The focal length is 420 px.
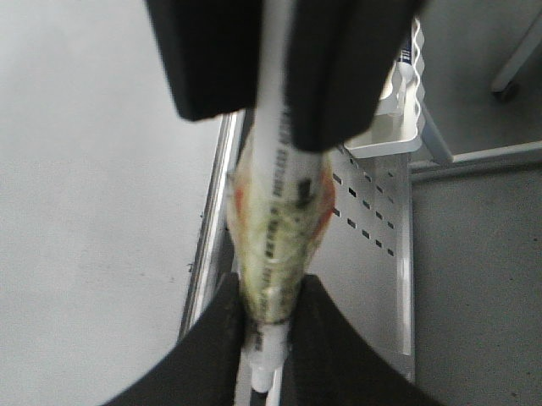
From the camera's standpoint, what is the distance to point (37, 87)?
0.192 m

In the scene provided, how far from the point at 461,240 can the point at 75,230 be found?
2.935 ft

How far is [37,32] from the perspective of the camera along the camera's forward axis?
19.5 centimetres

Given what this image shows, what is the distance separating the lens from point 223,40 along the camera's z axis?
0.066m

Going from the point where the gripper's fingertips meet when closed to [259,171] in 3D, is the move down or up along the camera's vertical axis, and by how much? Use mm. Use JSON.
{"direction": "up", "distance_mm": 36}

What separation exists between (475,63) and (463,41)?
0.090 metres

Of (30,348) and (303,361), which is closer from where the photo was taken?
(303,361)

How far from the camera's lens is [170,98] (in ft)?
0.852

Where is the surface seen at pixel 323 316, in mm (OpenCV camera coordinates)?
(11, 28, 89)

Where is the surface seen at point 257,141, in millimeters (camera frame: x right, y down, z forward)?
(-3, -8, 76)

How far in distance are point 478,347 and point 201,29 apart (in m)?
0.941

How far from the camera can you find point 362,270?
1.596ft

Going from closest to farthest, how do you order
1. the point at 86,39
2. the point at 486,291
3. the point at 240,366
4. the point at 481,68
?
the point at 240,366 → the point at 86,39 → the point at 486,291 → the point at 481,68

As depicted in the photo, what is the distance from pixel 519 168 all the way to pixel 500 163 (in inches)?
1.51

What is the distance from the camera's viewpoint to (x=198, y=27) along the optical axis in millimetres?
64

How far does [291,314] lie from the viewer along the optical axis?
106mm

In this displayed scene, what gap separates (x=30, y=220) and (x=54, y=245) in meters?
0.015

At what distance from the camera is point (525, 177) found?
92.3 centimetres

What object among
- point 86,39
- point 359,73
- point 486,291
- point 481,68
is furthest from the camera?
point 481,68

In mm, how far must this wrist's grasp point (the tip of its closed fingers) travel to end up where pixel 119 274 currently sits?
126

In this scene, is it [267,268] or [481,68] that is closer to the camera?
[267,268]

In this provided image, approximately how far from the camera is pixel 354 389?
6.5 cm

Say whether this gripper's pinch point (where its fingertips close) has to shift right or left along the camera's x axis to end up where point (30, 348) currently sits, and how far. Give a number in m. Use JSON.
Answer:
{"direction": "left", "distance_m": 0.100}

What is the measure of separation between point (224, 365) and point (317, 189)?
36 millimetres

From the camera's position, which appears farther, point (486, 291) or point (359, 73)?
point (486, 291)

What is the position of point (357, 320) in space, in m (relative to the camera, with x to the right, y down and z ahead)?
(0.094, 0.146, 0.457)

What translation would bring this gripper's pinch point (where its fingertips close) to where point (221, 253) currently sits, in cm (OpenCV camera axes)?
(-3.3, 1.1, 16.0)
